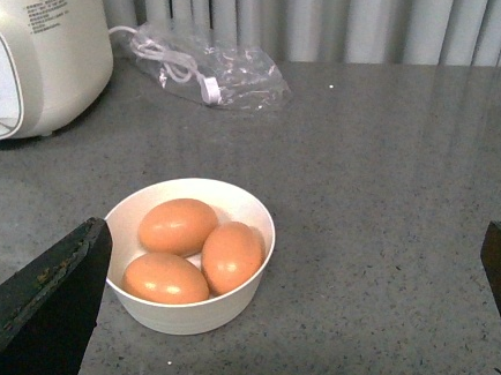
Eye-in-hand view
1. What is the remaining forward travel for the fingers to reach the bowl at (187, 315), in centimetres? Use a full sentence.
The fingertips would draw even with the bowl at (187, 315) after a forward move of 10.0 cm.
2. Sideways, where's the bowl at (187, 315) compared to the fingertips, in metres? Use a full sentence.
Lining my fingers up with the bowl at (187, 315) takes a sideways move of 0.045 m to the left.
